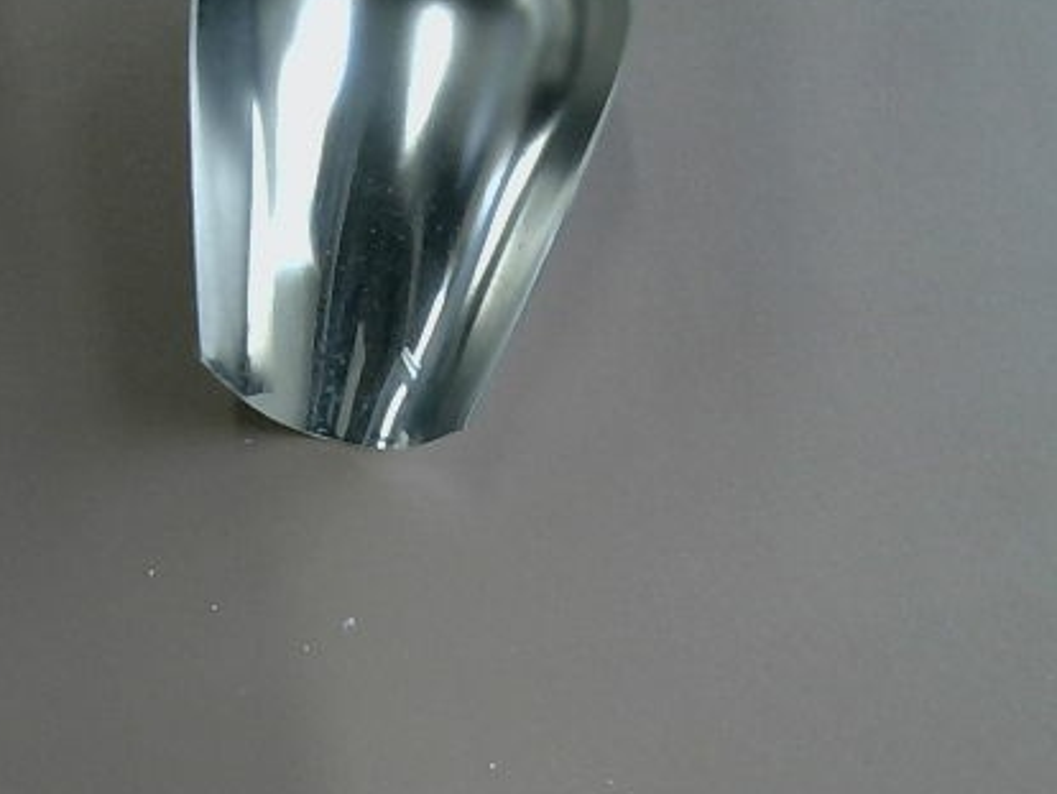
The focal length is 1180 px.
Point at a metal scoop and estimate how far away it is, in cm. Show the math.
Position in the image: (402, 98)
Edge pixels: (195, 196), (570, 196)
Size in the image = 570 - 195 = 375 px
Physical size: about 8.8 cm
Distance = focal length * physical size / size in the image = 1180 * 8.8 / 375 = 27.7 cm
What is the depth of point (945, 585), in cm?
30.5
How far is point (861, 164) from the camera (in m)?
0.297
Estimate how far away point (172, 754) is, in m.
0.316
